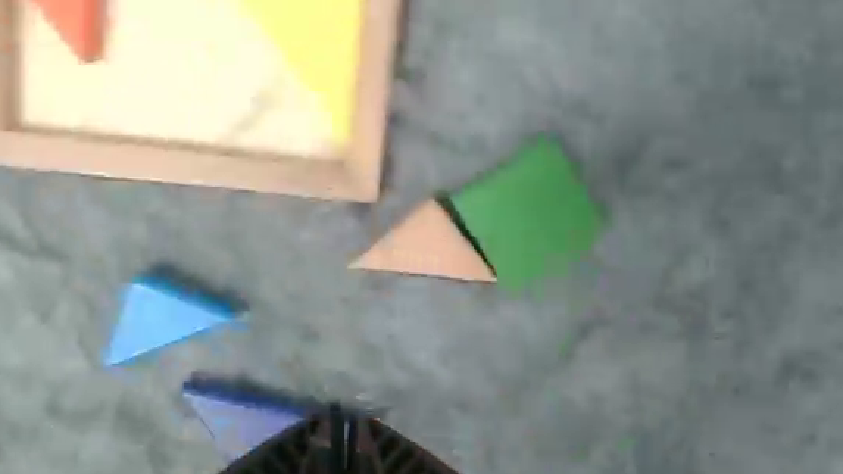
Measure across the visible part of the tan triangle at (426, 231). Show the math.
Actual size ≈ 2.3 cm
Edge pixels: (422, 274), (430, 200)
Apparent size = √((430 - 422)² + (274 - 200)²) = 74 px
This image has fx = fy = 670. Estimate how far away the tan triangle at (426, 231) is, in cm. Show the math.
Distance = focal length · actual size / apparent size = 670 · 2.3 / 74 = 20.8 cm
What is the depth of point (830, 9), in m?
0.195
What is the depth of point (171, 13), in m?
0.196
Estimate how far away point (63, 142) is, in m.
0.204
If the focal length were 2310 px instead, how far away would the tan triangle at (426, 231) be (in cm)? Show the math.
Distance = focal length · actual size / apparent size = 2310 · 2.3 / 74 = 71.8 cm
